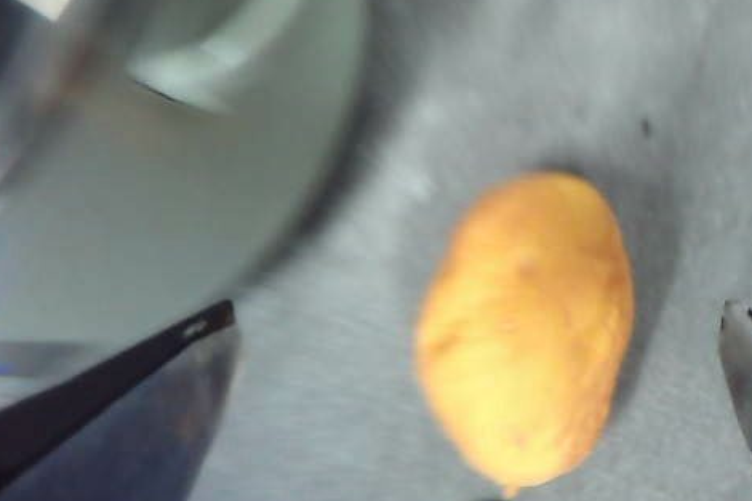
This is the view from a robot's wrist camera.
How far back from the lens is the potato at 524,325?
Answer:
197 millimeters
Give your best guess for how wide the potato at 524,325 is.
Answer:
63 millimeters
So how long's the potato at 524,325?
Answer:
94 millimeters
